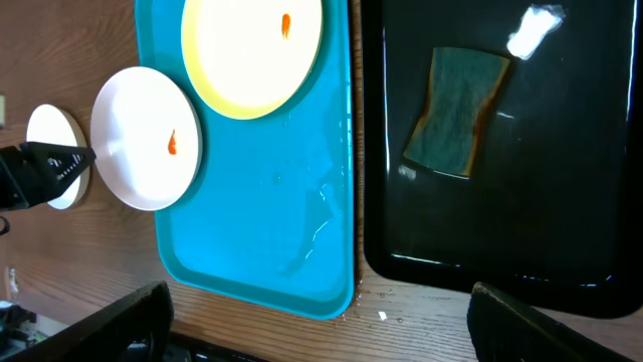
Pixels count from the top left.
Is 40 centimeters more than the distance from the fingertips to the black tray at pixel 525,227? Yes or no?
yes

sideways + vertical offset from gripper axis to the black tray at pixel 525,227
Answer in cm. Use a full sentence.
To line the gripper up with the black tray at pixel 525,227 in its own frame, it should move 16.2 centimeters to the right and 6.8 centimeters down.

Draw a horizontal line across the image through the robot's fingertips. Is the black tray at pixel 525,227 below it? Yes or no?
No.

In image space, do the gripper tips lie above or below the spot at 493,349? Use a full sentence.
In the picture, the gripper tips are above the spot at 493,349.

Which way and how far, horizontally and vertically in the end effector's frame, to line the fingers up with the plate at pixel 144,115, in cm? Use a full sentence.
The alignment correction needed for the plate at pixel 144,115 in gripper coordinates is 24.2 centimeters to the left and 3.3 centimeters down.

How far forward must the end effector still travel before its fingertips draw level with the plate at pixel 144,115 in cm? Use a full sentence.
Along the tool axis, the plate at pixel 144,115 sits beyond the tool tip by 36.8 centimeters.

